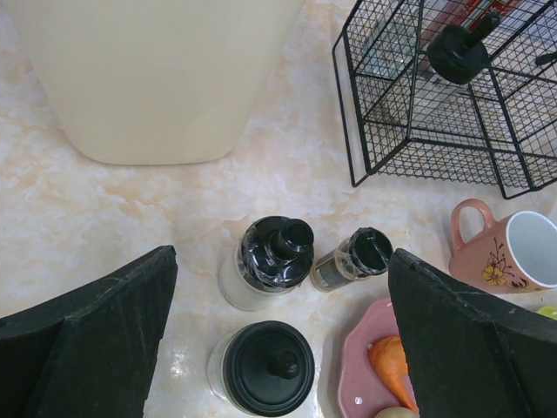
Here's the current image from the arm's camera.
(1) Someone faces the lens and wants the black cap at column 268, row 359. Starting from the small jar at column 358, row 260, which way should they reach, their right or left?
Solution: right
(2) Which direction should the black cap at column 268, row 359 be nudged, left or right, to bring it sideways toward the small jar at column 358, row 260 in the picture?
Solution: right
